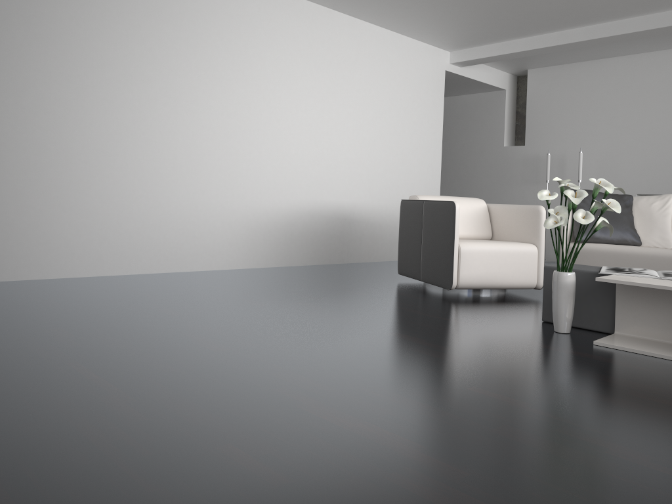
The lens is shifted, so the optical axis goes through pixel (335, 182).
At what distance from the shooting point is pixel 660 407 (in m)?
1.86

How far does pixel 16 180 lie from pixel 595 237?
168 inches

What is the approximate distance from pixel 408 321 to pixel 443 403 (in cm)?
126

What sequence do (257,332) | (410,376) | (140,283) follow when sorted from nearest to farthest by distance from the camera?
1. (410,376)
2. (257,332)
3. (140,283)

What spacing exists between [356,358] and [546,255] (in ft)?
18.8

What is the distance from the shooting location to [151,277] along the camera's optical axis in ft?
13.8

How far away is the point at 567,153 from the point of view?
7.24 m

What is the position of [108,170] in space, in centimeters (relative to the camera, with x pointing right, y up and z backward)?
(-164, 8, -418)

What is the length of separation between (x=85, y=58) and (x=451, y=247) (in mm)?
2868

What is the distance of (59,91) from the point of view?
394cm

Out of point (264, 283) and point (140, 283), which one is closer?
point (140, 283)

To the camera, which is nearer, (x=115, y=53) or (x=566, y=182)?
(x=566, y=182)

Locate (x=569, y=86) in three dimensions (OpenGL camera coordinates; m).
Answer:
(2.94, 1.21, -7.27)

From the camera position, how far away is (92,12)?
4.08m

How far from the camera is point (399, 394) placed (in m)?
1.87

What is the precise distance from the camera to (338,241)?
5763mm

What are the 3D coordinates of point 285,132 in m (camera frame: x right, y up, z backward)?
(-0.46, 0.46, -5.29)

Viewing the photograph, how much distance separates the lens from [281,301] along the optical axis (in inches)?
137

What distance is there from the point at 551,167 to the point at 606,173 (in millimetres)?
685

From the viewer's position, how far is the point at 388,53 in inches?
246

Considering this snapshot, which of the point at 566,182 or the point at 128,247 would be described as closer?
the point at 566,182

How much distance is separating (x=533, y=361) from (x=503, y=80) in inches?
239

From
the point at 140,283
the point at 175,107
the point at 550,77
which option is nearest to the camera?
the point at 140,283
